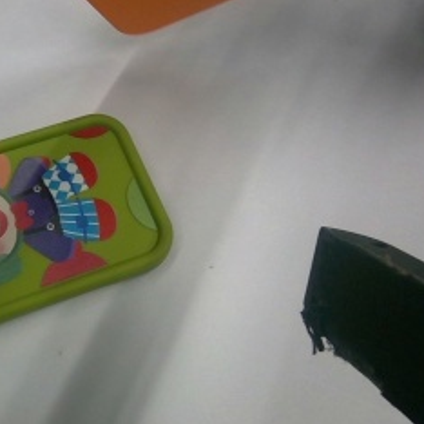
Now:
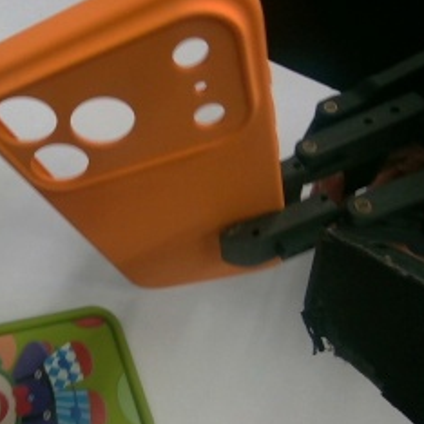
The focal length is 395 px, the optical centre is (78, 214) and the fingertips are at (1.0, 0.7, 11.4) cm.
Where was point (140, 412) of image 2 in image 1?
[154, 214]
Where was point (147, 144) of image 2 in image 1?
out of view
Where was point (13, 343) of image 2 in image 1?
[7, 161]
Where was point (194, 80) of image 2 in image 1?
out of view
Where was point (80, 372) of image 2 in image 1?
[84, 182]
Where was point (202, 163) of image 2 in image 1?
out of view
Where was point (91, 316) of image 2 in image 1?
[92, 126]
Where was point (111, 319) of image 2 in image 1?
[116, 127]
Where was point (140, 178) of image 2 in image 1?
out of view
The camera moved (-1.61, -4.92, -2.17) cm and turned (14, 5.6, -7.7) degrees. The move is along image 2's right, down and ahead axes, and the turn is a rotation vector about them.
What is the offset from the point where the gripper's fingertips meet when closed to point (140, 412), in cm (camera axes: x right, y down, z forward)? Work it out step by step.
Same point in image 1: (154, 214)
Lens distortion: small
Without the rotation = (154, 214) rotated by (-14, -5.6, 7.7) degrees = (109, 320)
Parallax in y = 320 − 412 = -92 px
Pixels from centre = 320 − 214 = 106 px
Depth = (focal length × move down − pixels from centre × move ahead) ÷ parallax = (395 × (-4.92) − 106 × (-2.17)) ÷ (-92) = (-1943.4 − (-230.02)) ÷ (-92) = -1713.38 ÷ (-92) = 18.6 cm
Right of the camera = (x − centre x) × depth ÷ focal length = (140 − 78) × 18.6 ÷ 395 = 2.9 cm
Down from the camera = (y − centre y) × depth ÷ focal length = (412 − 214) × 18.6 ÷ 395 = 9.3 cm
Offset = (right, down, depth) − fingertips = (2.9, 9.3, 18.6) − (1.0, 0.7, 11.4) = (1.9, 8.6, 7.2) cm
Between the fingers? no
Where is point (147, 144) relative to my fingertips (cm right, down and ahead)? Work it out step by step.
Same point in image 1: out of view, so can't triangulate
Depth by eye ≈ 11.8 cm
Right of the camera = (x − centre x) × depth ÷ focal length = (147 − 78) × 11.8 ÷ 395 = 2.1 cm
Down from the camera = (y − centre y) × depth ÷ focal length = (144 − 214) × 11.8 ÷ 395 = -2.1 cm
Offset = (right, down, depth) − fingertips = (2.1, -2.1, 11.8) − (1.0, 0.7, 11.4) = (1.1, -2.8, 0.4) cm
Between the fingers? no
